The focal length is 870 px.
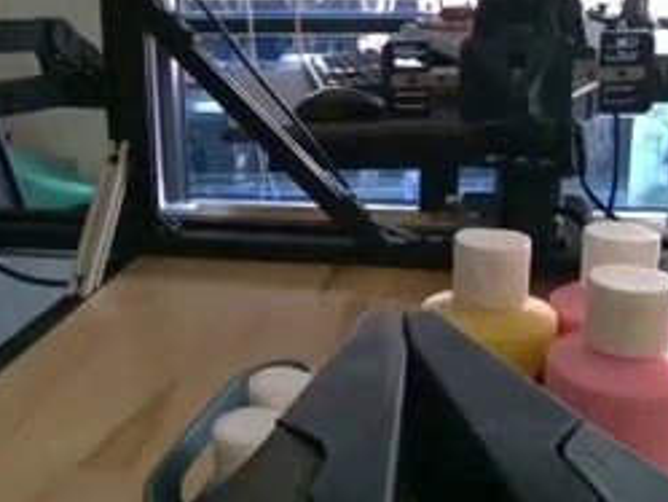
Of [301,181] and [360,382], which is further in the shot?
[301,181]

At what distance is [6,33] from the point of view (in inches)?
33.92

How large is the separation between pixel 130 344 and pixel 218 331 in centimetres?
6.5

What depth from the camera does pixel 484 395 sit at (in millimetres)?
81

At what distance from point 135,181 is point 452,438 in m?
0.745

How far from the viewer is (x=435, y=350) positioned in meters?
0.093

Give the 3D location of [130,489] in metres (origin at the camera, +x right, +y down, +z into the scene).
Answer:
(-0.105, 0.123, 0.457)

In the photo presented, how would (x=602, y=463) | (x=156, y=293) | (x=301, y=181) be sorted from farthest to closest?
(x=301, y=181) → (x=156, y=293) → (x=602, y=463)

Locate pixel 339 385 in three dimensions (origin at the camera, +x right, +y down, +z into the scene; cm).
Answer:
(0.1, 1.3, 8.4)

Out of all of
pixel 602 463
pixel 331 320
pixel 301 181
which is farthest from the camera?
pixel 301 181

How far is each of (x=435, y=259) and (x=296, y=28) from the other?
3.067 metres

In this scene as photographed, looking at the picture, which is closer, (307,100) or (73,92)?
(73,92)

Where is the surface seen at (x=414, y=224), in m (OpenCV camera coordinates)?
(0.081, -0.028, 0.882)

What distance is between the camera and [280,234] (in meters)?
0.813

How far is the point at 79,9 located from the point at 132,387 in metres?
3.491

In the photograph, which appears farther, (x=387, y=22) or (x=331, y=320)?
(x=387, y=22)

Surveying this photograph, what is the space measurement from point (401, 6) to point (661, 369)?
140.37 inches

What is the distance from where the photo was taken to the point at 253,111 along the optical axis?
0.759 m

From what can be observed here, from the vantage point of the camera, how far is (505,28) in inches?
23.04

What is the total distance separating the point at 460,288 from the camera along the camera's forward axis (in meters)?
0.317

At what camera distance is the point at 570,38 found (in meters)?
0.582

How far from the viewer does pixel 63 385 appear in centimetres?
57.0

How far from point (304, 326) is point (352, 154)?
45.9 cm
